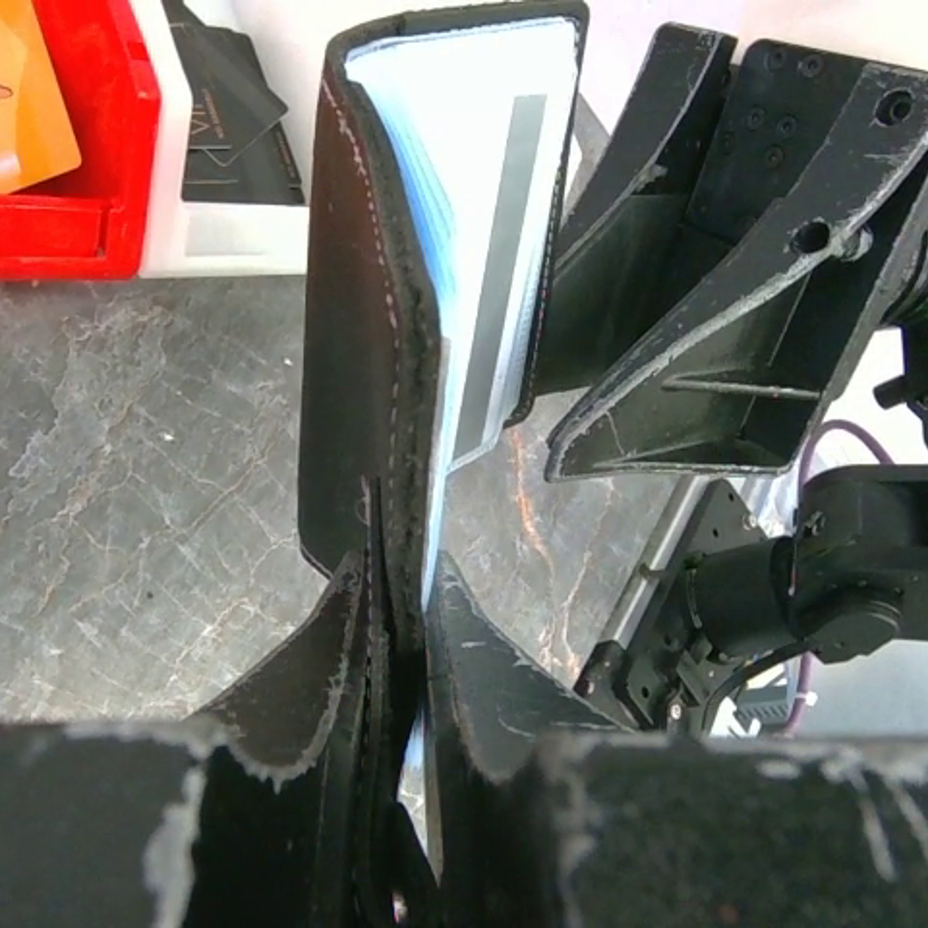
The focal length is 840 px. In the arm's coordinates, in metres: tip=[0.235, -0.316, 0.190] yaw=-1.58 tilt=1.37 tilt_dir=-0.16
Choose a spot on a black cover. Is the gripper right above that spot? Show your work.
Black cover: at (372, 362)
Going straight down, the gripper lands at: (92, 708)
Gap right in the picture ~ -0.025 m (as if seen from straight overhead; perspective puts the point's pixel right of the landing spot)
Gap up in the picture ~ 0.020 m
Picture right, in the arm's axes = (cos(yaw), sin(yaw)) = (cos(-1.58), sin(-1.58)) = (-0.009, -1.000)
Picture up, in the arm's axes = (-sin(yaw), cos(yaw)) = (1.000, -0.009)
Move = gap right * picture right + gap up * picture up = -0.025 * (-0.009, -1.000) + 0.020 * (1.000, -0.009) = (0.020, 0.025) m
New position = tip + move = (0.235, -0.316) + (0.020, 0.025) = (0.255, -0.291) m
Distance to move = sqrt(0.020**2 + 0.025**2) = 0.032 m
Lined up (within 0.02 m)? 0.032 >= 0.02, so no
